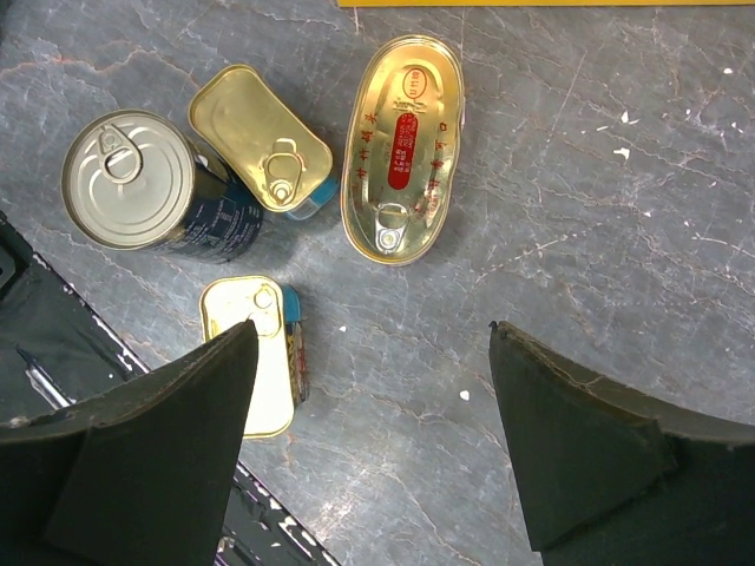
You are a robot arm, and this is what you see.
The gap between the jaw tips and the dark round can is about 6.6 in.
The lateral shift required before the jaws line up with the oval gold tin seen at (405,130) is 0.8 in right.
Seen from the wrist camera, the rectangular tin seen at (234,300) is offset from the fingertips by 3.5 in left.
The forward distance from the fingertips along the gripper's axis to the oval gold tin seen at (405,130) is 7.2 in.
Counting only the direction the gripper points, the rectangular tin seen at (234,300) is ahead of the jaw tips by 3.7 in.
